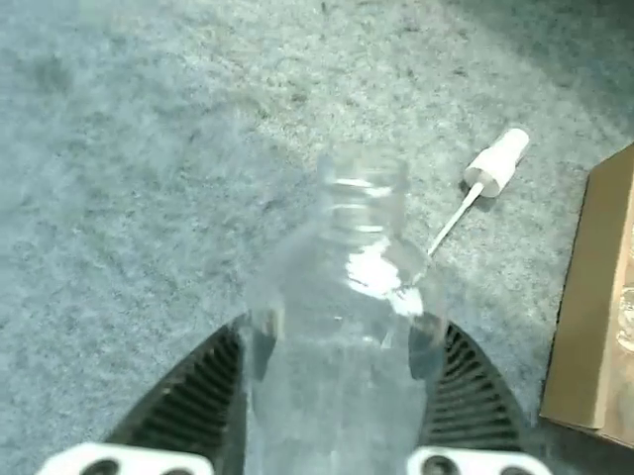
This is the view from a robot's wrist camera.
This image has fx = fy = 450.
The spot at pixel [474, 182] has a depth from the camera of 251 millimeters.
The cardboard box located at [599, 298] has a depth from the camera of 219 millimeters.
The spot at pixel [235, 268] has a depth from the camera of 229 millimeters.
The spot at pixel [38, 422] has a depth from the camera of 202 millimeters.
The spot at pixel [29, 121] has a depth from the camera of 232 millimeters.
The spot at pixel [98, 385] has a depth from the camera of 209 millimeters.
